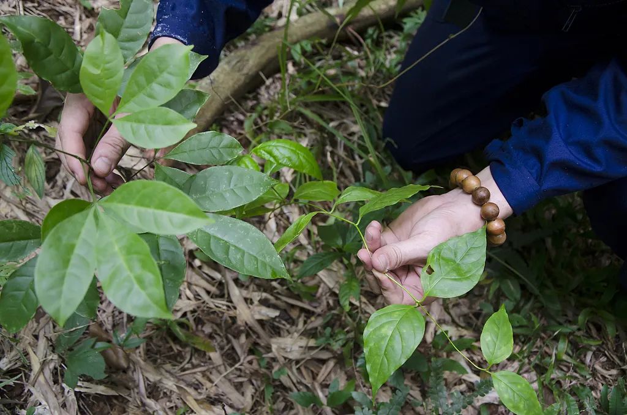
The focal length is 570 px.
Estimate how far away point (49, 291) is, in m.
0.42
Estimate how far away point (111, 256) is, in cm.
43.0
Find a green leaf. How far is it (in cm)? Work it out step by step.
Pixel: (67, 265)
Edge pixels: (52, 317), (84, 210)
Size in the image = √((84 − 52)² + (317 − 210)²) = 112 px
Real size ≈ 8.3 cm
Distance from the camera = focal length × real size / size in the image = 570 × 8.3 / 112 = 42.2 cm
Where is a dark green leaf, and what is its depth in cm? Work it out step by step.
Pixel: (239, 248)
Edge pixels: (199, 229), (288, 275)
Size in the image = √((288 − 199)² + (275 − 229)²) = 100 px
Real size ≈ 9.6 cm
Distance from the camera = focal length × real size / size in the image = 570 × 9.6 / 100 = 54.7 cm
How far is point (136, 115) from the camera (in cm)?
46.5
